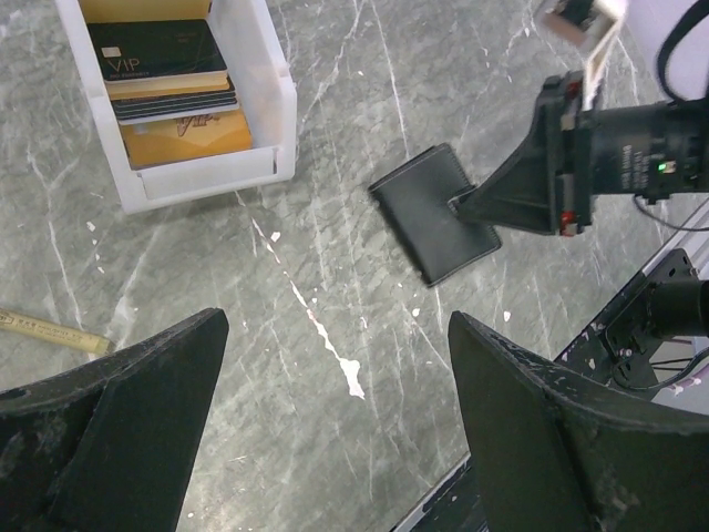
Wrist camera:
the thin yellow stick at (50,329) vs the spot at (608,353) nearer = thin yellow stick at (50,329)
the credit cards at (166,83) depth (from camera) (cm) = 31
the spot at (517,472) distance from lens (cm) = 9
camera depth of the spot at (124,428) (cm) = 9
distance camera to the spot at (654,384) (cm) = 51
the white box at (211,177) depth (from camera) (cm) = 29
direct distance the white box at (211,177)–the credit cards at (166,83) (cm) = 8
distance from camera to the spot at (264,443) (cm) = 32
